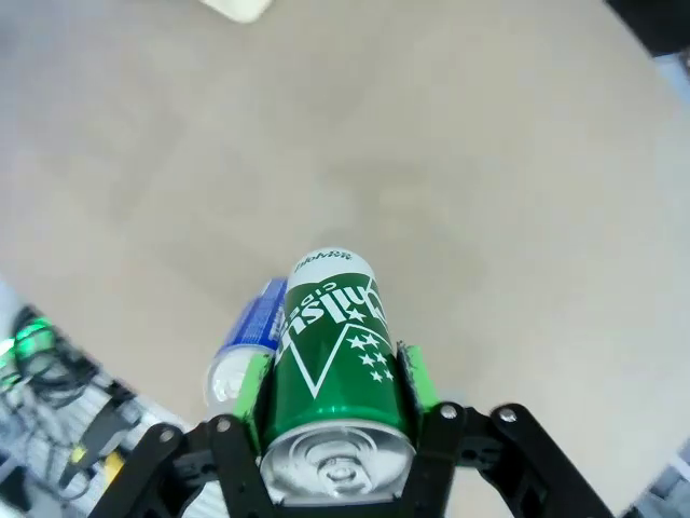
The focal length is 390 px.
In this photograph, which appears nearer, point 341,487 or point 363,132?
point 341,487

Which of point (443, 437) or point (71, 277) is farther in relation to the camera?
point (71, 277)

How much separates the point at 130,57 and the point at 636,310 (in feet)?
1.849

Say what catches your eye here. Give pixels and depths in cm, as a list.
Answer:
- green can (332, 350): 12.7 cm

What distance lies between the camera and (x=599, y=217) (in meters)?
0.314

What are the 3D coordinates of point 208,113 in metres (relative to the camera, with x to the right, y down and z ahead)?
(-0.110, -0.125, 0.286)

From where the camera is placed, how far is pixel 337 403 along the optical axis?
0.105 metres

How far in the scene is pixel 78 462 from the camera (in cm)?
46.2

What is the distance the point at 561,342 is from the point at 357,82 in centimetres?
30.9

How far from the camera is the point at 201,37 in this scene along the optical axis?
0.270 meters

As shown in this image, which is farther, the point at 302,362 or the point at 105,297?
the point at 105,297

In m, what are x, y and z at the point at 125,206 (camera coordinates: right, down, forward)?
(-0.190, -0.053, 0.298)

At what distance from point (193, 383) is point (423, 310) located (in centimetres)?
22.2

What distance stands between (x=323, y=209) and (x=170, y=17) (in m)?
0.222

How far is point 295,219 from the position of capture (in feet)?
1.007

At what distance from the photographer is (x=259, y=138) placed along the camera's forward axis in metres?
0.292

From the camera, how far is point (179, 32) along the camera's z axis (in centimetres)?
26.8

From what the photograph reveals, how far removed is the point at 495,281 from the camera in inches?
12.75
